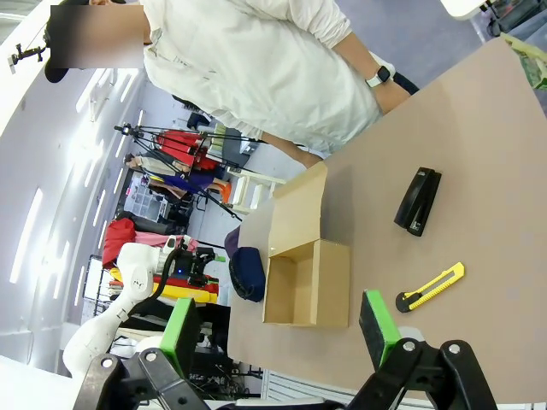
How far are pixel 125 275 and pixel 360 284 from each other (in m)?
0.669

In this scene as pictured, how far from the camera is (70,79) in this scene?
2954mm

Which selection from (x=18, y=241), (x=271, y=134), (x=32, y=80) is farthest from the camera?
(x=18, y=241)

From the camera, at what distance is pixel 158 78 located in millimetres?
706

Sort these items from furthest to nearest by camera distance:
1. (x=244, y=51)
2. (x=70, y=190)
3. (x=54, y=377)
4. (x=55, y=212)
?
(x=70, y=190) > (x=55, y=212) > (x=54, y=377) > (x=244, y=51)

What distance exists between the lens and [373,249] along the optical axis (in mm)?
608

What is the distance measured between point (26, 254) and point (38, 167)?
1.031m

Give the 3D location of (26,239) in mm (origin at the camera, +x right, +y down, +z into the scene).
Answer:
(-2832, 325, 2728)

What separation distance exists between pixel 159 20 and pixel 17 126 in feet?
8.485

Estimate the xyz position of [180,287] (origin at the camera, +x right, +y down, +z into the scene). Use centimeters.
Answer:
(-65.2, 53.0, 204.3)

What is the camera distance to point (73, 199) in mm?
4560

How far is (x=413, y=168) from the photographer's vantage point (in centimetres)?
55.9

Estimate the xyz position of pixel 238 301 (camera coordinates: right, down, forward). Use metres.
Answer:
(-0.139, 0.353, 1.165)

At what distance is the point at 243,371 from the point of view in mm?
2896

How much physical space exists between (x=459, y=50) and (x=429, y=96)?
3.870 feet

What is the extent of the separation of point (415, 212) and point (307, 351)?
0.440m

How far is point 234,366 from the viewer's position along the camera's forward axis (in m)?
2.937

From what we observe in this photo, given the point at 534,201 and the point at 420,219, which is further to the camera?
the point at 420,219

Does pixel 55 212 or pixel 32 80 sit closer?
pixel 32 80

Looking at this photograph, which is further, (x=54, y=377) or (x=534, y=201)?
(x=54, y=377)

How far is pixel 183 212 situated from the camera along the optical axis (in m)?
6.685

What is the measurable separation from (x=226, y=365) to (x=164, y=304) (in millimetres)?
1372

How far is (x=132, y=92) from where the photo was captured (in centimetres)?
505.6
